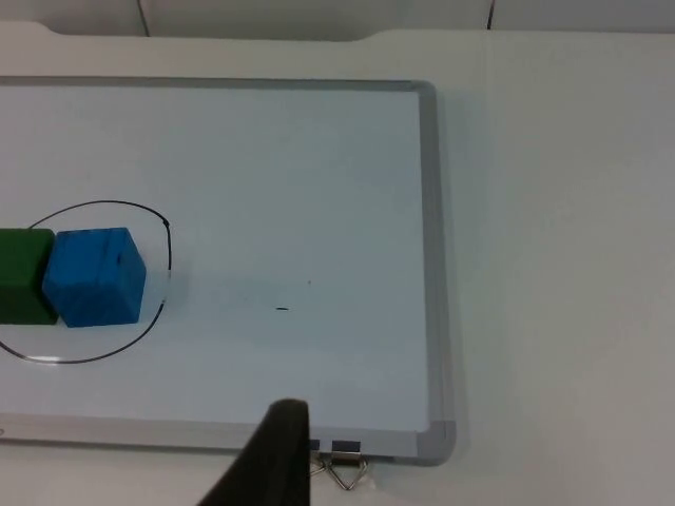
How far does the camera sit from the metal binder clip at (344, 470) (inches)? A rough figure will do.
16in
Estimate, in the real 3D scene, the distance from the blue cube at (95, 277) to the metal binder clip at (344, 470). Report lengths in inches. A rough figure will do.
8in
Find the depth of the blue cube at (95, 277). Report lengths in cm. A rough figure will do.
43cm
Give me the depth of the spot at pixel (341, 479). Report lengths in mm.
397mm
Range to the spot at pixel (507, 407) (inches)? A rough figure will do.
17in
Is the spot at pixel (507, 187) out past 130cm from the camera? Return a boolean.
false
